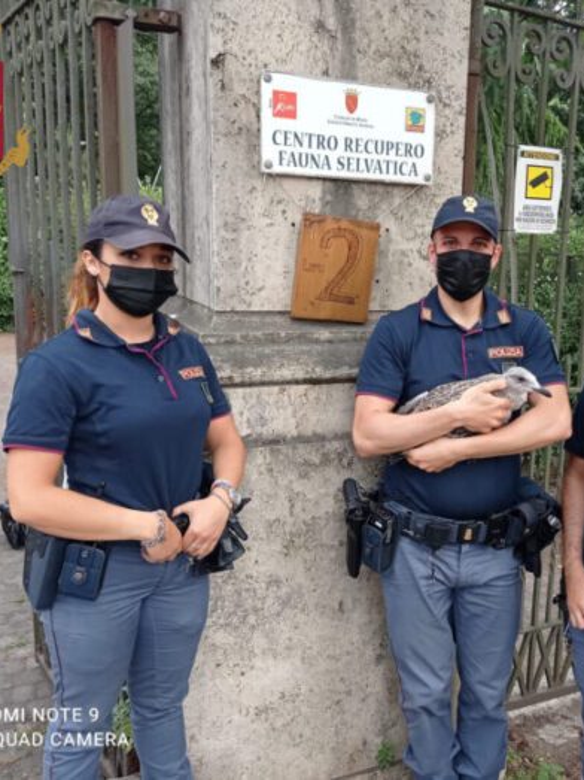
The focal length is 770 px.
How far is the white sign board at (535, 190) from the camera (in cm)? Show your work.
Endpoints: (541, 146), (533, 235)
Physical span ~ 36.8 cm
Apparent span = sqrt((541 - 533)**2 + (235 - 146)**2) = 89 px
Depth = focal length * physical span / apparent span = 770 * 36.8 / 89 = 318.4 cm
